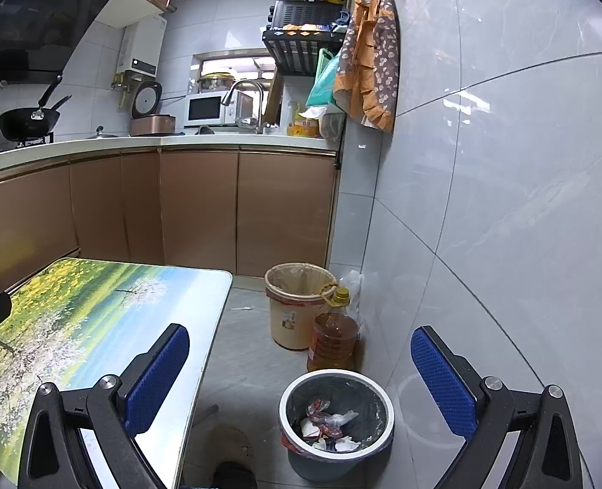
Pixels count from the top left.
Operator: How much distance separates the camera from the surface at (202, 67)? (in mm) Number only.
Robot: 1572
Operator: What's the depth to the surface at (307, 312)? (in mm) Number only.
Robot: 887
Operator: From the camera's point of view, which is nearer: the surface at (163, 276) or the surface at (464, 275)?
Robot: surface at (464, 275)
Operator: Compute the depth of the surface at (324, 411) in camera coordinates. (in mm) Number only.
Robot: 572
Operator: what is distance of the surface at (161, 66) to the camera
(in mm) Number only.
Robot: 1420
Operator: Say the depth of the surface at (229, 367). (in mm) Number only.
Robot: 853
